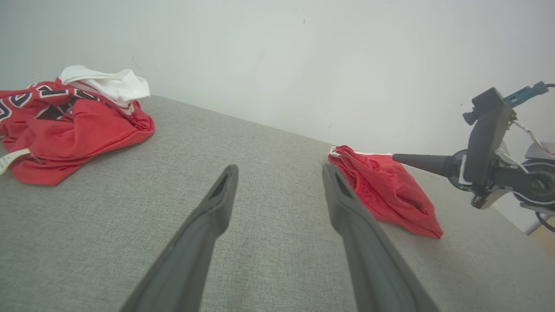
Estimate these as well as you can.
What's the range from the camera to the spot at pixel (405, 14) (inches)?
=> Around 21.0 inches.
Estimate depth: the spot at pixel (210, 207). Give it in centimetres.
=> That's 7.9 centimetres.
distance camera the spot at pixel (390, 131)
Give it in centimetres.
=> That's 69.8 centimetres.
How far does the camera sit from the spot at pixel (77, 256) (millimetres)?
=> Its depth is about 166 millimetres.
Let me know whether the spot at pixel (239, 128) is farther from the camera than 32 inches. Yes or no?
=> no
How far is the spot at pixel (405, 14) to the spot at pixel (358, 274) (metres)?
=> Best guess: 0.707 metres.
